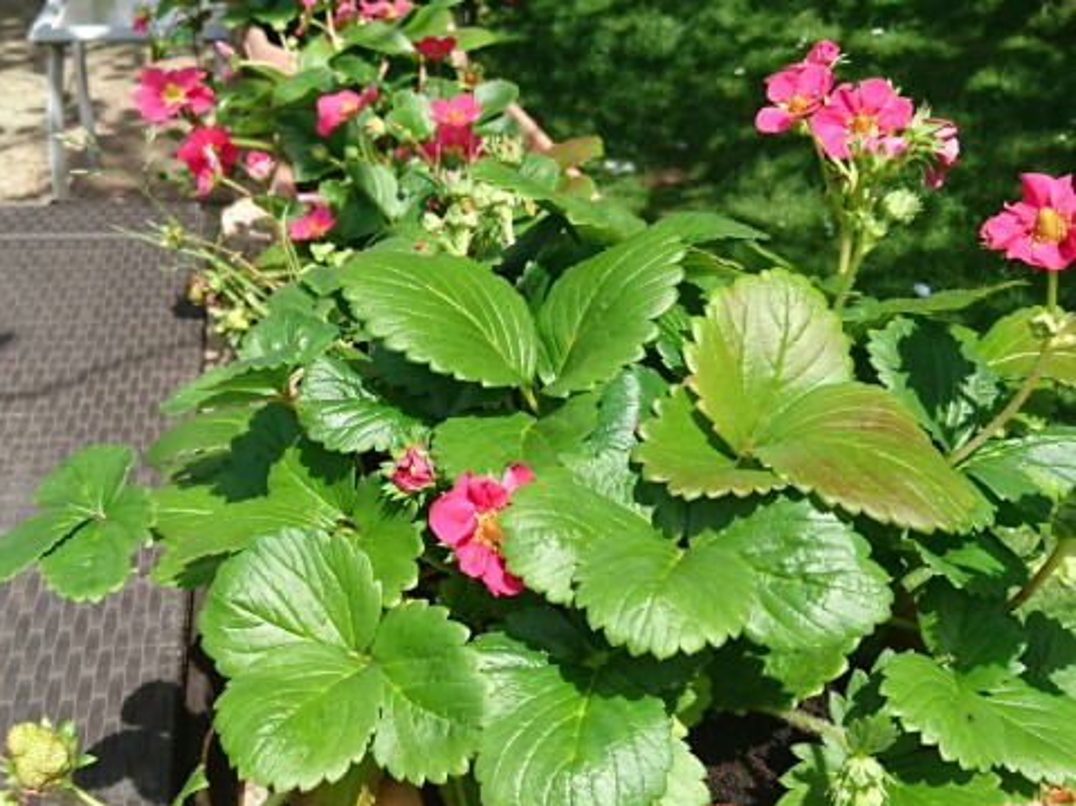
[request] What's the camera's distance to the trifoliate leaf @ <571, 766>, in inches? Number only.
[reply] 22.4
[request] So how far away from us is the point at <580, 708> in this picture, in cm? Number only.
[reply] 58.8
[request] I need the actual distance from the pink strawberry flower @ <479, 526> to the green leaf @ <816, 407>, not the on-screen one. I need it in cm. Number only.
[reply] 10.7
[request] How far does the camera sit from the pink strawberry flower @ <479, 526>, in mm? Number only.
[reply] 595
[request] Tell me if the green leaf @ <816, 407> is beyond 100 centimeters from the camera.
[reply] no
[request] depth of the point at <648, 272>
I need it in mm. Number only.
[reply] 625
